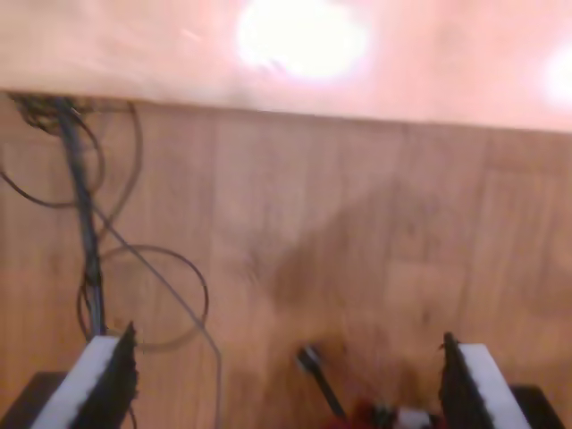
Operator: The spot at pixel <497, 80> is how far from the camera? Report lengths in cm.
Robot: I'd say 29.3 centimetres.
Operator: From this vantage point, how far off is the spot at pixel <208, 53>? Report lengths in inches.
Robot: Around 12.6 inches.
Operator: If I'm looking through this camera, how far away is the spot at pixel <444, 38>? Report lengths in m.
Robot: I'd say 0.284 metres.
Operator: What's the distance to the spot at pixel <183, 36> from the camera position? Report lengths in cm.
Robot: The camera is 31.7 centimetres from the spot at pixel <183, 36>.
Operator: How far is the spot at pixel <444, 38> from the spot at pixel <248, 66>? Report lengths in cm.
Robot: That's roughly 10.9 centimetres.
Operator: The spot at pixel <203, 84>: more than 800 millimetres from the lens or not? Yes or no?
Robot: No
